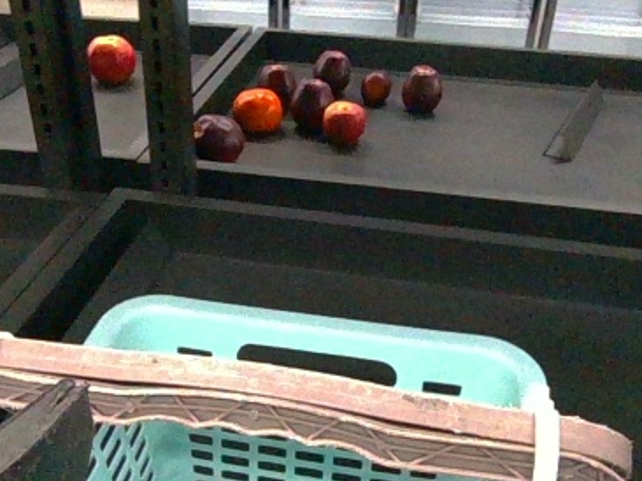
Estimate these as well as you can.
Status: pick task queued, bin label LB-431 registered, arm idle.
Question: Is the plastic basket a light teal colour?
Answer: Yes, the basket is light teal.

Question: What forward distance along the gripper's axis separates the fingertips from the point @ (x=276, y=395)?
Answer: 12.4 cm

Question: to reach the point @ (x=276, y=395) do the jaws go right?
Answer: No

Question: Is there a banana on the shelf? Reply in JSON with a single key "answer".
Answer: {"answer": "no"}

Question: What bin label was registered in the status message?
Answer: LB-431

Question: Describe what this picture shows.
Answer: Dark store-style shelves hold some round red, orange and dark purple fruit, with a plastic basket and a strip of worn cardboard in the foreground.

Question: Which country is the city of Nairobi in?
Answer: Kenya

